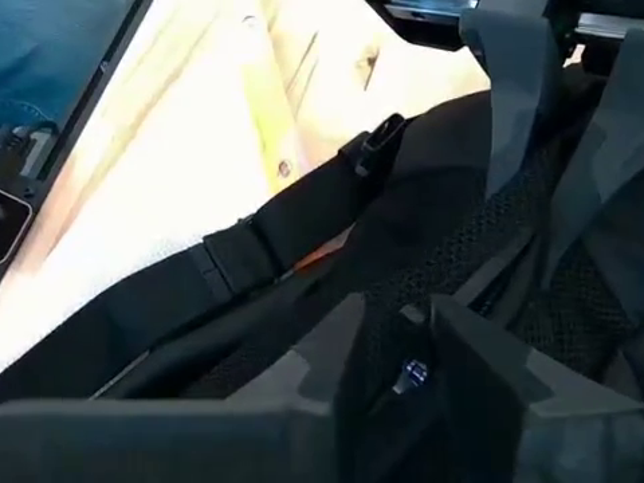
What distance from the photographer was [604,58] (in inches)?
4.95

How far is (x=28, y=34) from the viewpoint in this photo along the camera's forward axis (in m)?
0.453

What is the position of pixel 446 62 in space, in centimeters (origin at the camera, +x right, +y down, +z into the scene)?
(9.9, -14.3, 33.7)

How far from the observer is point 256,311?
25.6 cm

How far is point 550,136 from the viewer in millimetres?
133

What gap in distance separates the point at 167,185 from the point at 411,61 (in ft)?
0.685

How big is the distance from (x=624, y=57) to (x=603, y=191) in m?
0.036

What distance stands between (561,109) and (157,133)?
279 millimetres

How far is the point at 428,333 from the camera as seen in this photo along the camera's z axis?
4.39 inches

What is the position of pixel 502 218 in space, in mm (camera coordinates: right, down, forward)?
(54, -7, 124)

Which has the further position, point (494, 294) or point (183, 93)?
point (183, 93)

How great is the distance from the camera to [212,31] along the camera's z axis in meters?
0.354

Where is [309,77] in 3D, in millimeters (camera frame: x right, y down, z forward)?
(-9, -128, 339)

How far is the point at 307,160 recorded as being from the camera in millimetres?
320

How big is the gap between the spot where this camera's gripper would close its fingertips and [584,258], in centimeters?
7.3

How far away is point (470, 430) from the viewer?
80 millimetres

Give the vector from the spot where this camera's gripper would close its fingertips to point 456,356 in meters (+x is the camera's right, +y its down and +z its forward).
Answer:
(0.007, 0.004, -0.023)

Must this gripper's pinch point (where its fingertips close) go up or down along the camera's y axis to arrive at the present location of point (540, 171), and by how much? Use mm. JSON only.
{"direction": "up", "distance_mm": 41}

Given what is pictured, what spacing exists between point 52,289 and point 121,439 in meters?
0.308

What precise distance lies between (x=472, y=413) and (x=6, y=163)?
31.4cm

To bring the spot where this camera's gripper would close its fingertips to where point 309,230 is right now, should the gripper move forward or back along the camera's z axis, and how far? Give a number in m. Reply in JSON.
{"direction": "forward", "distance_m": 0.176}

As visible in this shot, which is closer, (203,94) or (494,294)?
(494,294)

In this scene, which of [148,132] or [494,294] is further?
[148,132]

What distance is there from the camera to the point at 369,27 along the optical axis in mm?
350

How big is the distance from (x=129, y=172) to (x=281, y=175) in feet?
0.351
